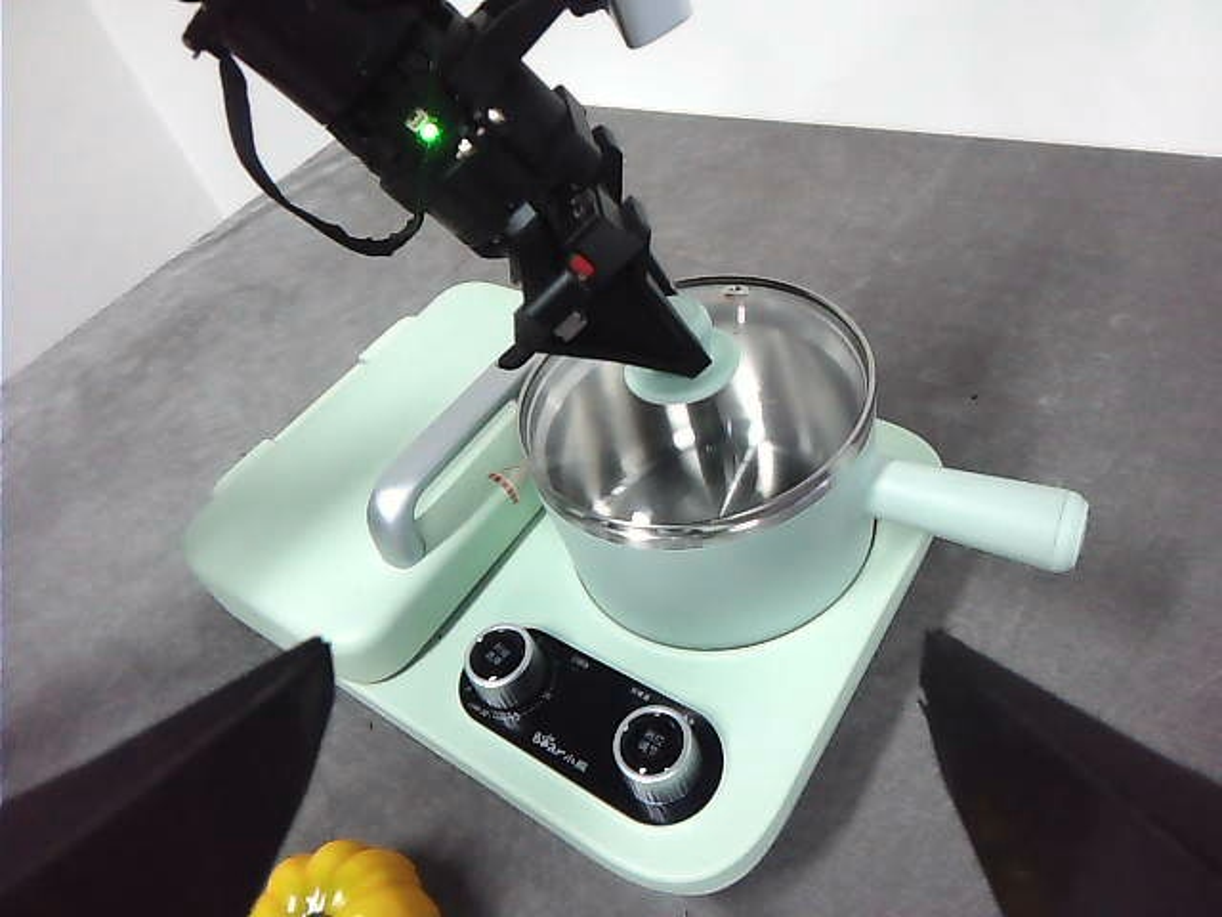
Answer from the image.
- the depth at the pumpkin? Tell me briefly.
- It's 0.36 m away.
- depth of the knob near (655, 740)
Tell me briefly.
- The depth is 0.35 m.
- Estimate the true distance between the pumpkin near (350, 877) and the knob near (655, 740). Tell me briefly.
- It comes to 0.14 m.
